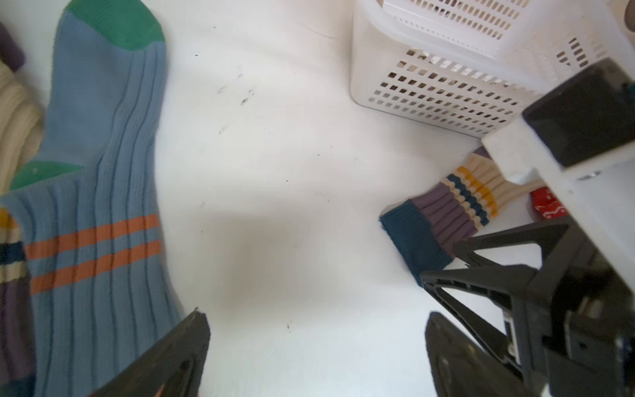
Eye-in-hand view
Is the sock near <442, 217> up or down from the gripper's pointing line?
down

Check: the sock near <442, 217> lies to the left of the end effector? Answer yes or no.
no

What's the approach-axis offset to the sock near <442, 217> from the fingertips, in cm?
13.7

